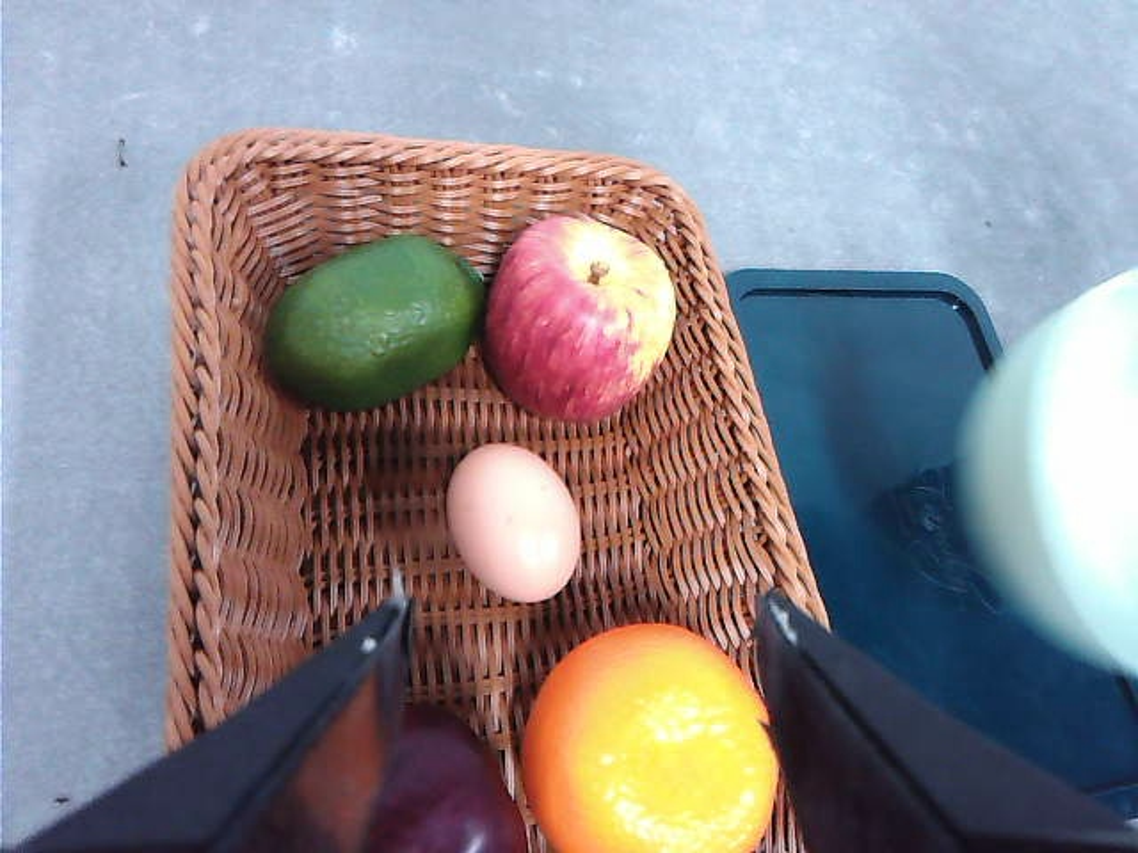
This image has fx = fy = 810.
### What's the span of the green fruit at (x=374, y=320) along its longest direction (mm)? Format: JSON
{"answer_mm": 82}

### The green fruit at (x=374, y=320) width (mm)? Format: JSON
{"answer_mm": 53}

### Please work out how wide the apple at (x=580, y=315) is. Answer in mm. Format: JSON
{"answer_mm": 68}

